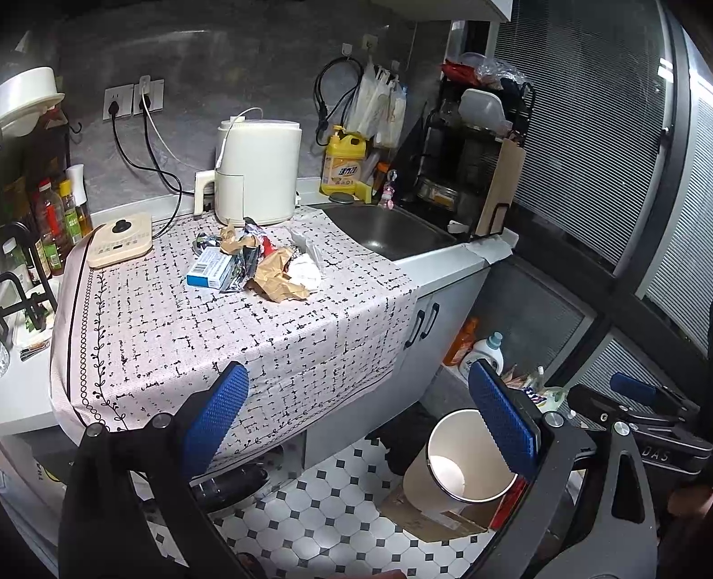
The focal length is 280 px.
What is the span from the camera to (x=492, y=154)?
86.1cm

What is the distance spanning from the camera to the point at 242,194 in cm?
56.7

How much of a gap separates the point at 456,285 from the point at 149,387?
70.8 centimetres

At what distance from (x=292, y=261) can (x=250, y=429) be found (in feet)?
1.045

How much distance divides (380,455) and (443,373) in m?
0.473

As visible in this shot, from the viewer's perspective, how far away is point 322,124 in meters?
0.786

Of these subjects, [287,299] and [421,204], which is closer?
[287,299]

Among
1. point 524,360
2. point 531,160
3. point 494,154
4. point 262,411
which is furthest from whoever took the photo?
point 524,360

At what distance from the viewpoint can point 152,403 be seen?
27.4cm

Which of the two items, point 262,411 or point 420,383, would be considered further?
point 420,383

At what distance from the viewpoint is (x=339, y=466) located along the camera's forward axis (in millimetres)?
1023

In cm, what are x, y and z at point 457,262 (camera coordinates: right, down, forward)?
(25.6, -6.9, 67.2)

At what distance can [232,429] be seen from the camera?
400 millimetres

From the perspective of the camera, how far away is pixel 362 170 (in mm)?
966

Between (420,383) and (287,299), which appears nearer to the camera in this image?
(287,299)

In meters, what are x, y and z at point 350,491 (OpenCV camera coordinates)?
(-0.027, 0.844, 0.933)

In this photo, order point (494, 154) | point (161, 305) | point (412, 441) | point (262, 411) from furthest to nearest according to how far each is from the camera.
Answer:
point (412, 441) > point (494, 154) > point (262, 411) > point (161, 305)

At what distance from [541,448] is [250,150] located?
637mm

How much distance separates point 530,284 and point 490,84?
2.314ft

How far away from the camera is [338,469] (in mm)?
1014

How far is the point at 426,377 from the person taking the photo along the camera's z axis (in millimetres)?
1077

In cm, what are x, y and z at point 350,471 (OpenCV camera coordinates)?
(-2.7, 78.7, 101.1)
